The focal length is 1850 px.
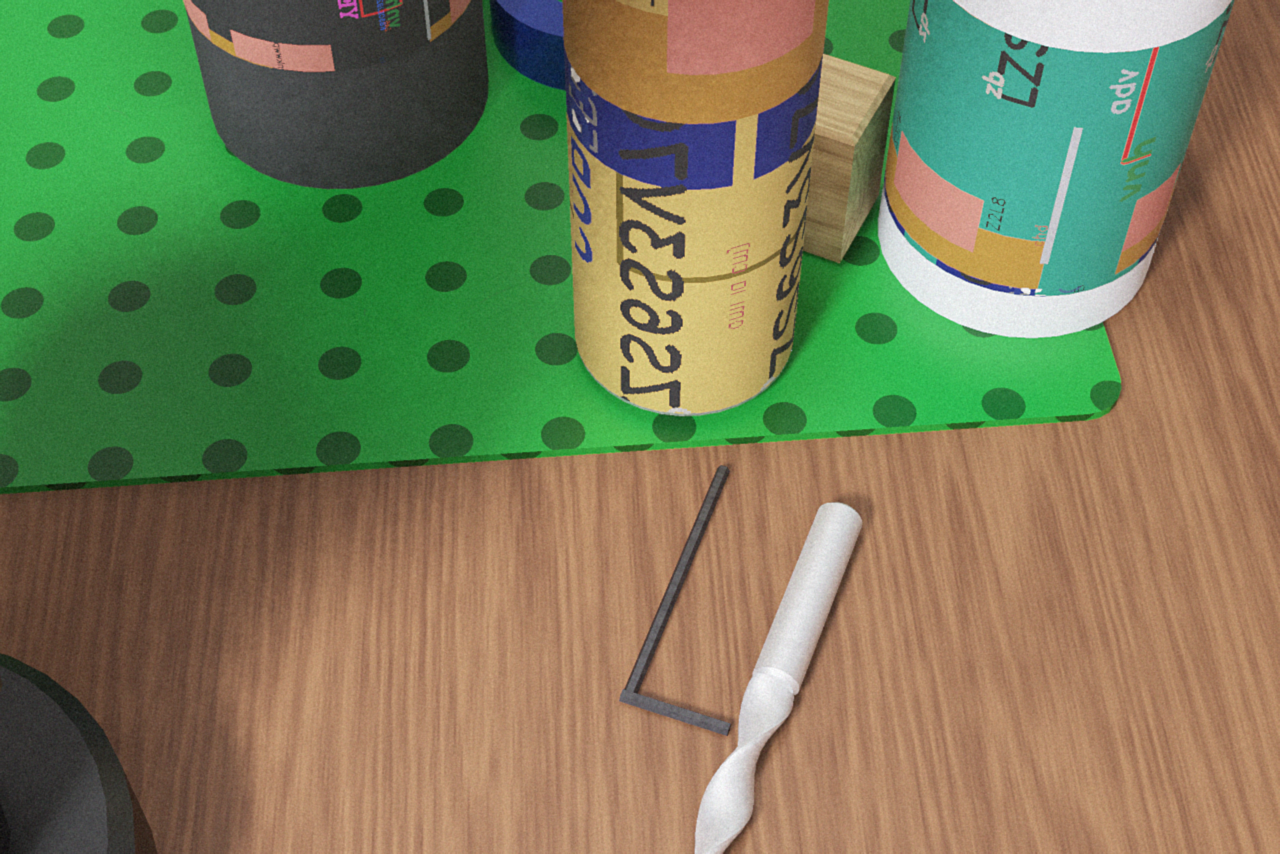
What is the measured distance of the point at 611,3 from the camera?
1.131ft

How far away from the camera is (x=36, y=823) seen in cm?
33.8

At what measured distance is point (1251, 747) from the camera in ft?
1.272

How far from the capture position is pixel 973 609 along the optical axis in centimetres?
40.9

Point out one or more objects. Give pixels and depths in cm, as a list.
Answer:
- hex key (663, 618): 40.4 cm

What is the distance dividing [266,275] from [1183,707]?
0.794 feet

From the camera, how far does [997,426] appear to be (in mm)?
440

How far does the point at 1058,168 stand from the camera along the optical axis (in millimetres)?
409

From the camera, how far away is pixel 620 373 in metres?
0.429

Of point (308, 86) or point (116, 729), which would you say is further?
point (308, 86)

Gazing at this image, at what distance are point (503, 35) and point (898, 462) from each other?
6.67 inches

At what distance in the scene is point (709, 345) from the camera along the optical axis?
1.358 feet

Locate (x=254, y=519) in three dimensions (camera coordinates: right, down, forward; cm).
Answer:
(-8.8, 2.1, 42.3)

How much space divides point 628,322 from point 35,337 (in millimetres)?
151

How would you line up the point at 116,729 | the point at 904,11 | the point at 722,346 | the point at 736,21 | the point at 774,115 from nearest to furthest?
the point at 736,21
the point at 774,115
the point at 116,729
the point at 722,346
the point at 904,11

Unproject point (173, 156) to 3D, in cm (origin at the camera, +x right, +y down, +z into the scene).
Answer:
(-12.4, -7.2, 49.2)

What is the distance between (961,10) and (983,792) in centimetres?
16.4

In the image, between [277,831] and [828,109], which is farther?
[828,109]
